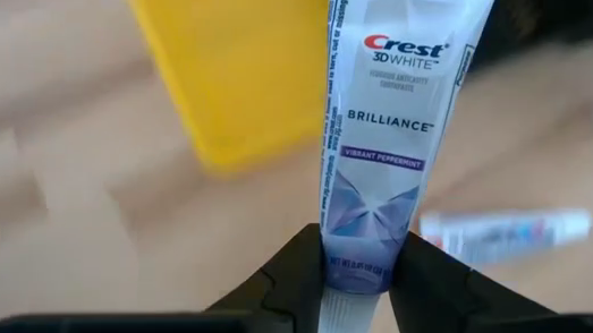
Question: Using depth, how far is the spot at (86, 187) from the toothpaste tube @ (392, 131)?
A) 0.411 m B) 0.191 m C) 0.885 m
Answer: B

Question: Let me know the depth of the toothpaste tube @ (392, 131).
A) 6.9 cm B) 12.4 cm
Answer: A

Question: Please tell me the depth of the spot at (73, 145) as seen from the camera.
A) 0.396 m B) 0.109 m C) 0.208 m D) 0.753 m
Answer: C

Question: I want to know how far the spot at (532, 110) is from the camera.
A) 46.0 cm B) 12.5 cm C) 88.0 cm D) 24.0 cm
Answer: D

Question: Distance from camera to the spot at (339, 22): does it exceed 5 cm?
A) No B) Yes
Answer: B

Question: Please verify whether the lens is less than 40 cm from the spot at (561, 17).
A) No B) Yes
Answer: B

